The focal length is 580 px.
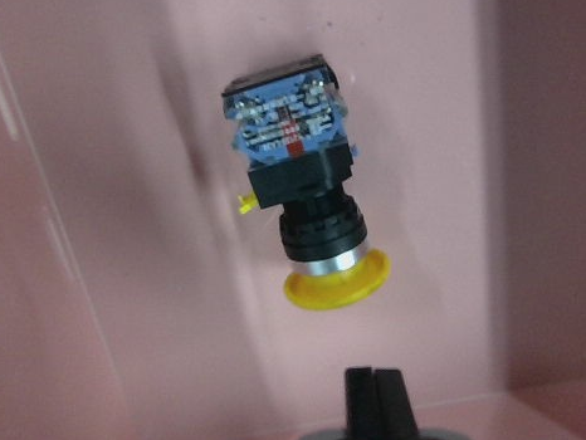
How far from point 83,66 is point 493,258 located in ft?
0.540

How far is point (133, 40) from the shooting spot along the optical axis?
0.626 feet

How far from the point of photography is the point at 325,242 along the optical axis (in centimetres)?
18.8

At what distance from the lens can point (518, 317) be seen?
0.237 meters

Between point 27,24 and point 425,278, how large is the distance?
0.548 feet

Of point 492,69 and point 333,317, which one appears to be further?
point 333,317

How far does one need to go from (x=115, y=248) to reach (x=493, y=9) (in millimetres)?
159

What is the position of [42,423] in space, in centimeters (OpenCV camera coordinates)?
(-8.3, 6.7, 20.2)

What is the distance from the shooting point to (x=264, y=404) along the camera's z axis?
0.841 ft

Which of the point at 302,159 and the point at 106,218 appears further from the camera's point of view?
the point at 106,218

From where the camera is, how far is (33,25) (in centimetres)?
18.9

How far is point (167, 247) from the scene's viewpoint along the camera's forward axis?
22.3cm

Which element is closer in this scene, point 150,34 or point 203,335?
point 150,34

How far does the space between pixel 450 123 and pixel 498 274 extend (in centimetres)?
6.7

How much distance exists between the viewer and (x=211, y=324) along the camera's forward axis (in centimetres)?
23.8

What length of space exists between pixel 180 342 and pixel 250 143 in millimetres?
104

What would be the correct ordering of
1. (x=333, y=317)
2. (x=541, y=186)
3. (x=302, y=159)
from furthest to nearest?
(x=333, y=317), (x=541, y=186), (x=302, y=159)

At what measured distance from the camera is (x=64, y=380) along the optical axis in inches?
8.57

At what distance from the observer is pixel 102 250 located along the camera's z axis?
22.4cm

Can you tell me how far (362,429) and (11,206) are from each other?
0.140m

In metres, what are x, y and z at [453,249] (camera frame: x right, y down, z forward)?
(0.062, 0.012, 0.223)

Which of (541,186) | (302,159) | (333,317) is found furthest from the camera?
(333,317)

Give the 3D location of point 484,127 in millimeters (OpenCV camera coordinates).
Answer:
(68, -33, 202)
